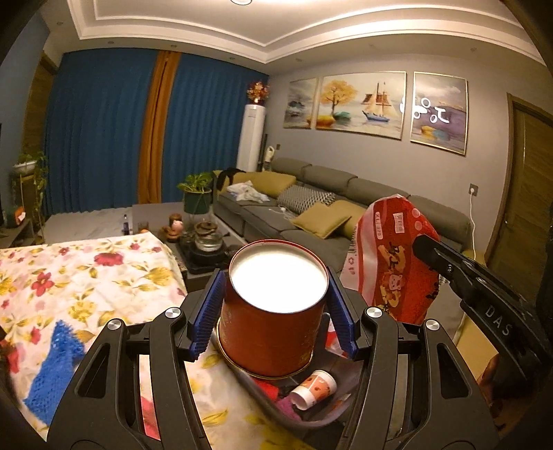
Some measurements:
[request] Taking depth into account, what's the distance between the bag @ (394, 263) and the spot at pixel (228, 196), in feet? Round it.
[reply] approx. 8 ft
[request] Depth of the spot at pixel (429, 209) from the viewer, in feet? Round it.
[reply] approx. 5 ft
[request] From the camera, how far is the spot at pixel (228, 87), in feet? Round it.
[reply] approx. 10 ft
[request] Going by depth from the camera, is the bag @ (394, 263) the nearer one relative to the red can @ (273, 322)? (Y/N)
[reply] N
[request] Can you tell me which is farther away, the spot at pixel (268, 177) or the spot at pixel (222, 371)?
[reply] the spot at pixel (268, 177)
